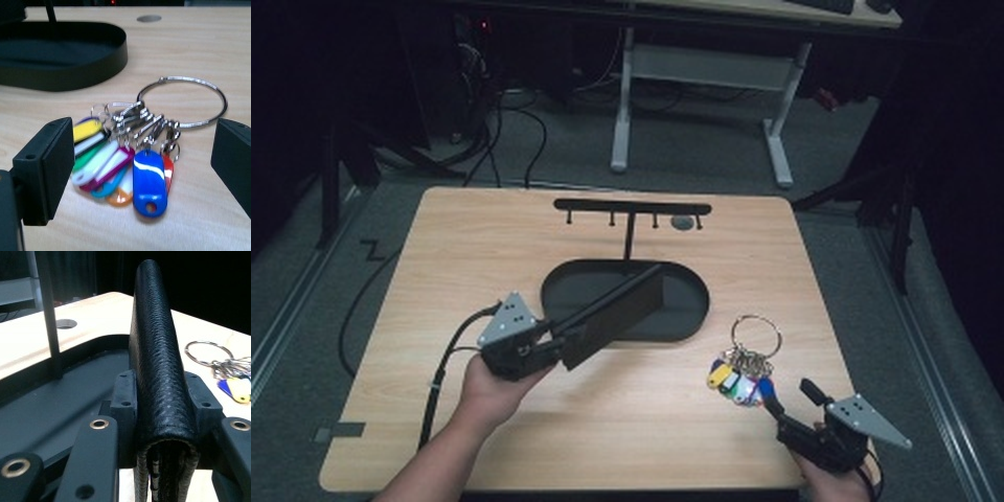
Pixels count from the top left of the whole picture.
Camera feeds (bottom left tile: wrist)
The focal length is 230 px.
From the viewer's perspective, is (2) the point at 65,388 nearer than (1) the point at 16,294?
Yes

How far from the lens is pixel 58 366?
31.0 centimetres

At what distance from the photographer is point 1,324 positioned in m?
0.450

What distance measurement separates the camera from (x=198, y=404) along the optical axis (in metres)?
0.080

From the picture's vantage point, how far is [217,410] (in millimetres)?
77

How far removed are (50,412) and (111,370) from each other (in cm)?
11.3

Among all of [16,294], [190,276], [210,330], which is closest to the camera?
[210,330]

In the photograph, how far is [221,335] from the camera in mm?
478

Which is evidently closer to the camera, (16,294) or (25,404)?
(25,404)

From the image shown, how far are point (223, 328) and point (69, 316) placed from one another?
0.346m

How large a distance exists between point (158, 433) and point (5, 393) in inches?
10.26

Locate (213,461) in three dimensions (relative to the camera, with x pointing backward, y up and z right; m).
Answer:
(-0.075, -0.029, 0.030)

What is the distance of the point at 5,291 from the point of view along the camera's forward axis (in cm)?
160.4

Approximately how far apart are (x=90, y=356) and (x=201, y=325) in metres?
0.284

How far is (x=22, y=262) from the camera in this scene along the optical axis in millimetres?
1745

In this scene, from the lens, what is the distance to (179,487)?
83 mm

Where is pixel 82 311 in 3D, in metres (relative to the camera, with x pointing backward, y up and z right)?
(-0.533, 0.152, -0.101)

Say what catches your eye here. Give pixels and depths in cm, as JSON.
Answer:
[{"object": "thin black post", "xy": [49, 318], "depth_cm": 26.8}, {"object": "black leather wallet", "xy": [158, 365], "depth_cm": 9.2}, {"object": "black oval tray", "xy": [31, 418], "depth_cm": 26.3}]
